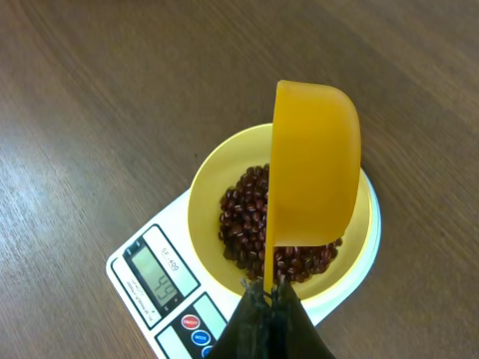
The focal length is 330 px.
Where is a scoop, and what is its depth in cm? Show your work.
Location: (315, 149)
Opposite edges: (269, 185), (357, 192)
Size in pixels = sqrt((357 - 269)^2 + (192 - 185)^2) = 88 px
Physical size: about 2.9 cm
Distance = focal length * physical size / size in pixels = 330 * 2.9 / 88 = 10.9 cm
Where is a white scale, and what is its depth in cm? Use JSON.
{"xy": [181, 305], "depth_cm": 25.8}
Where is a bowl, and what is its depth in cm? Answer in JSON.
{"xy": [242, 153], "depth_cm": 24.0}
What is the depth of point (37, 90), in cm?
36.9
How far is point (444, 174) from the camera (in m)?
0.293
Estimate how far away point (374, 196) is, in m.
0.269
